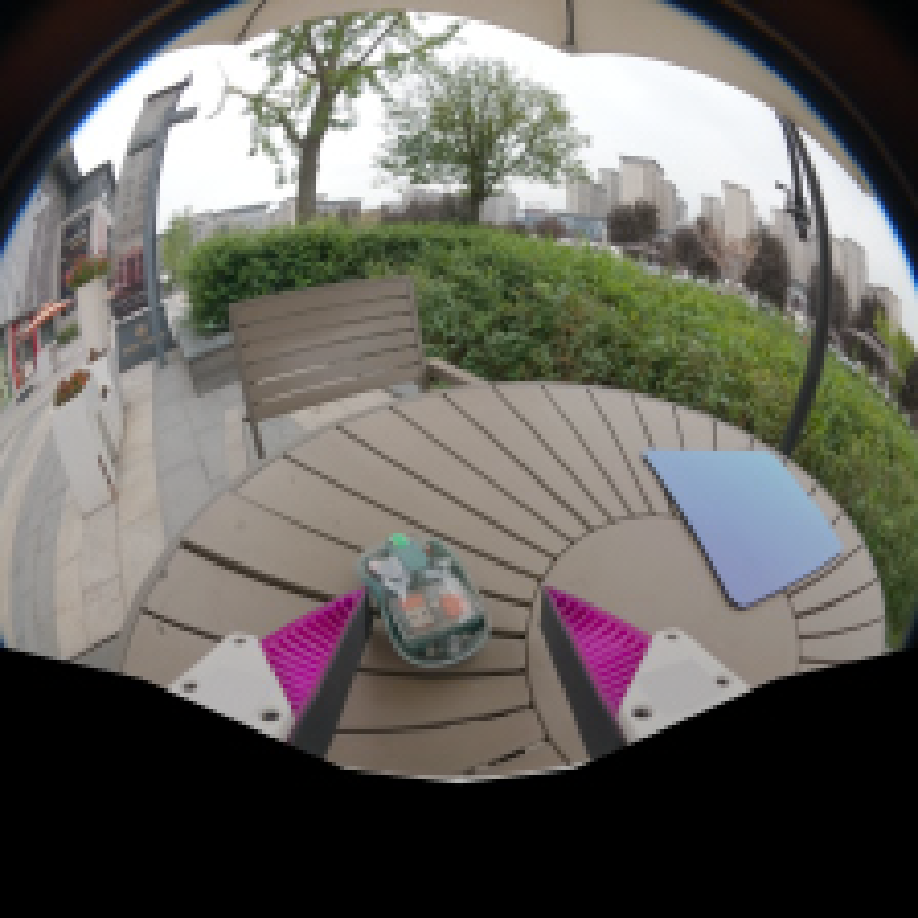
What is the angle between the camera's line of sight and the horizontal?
35°.
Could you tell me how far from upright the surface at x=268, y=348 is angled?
24°.
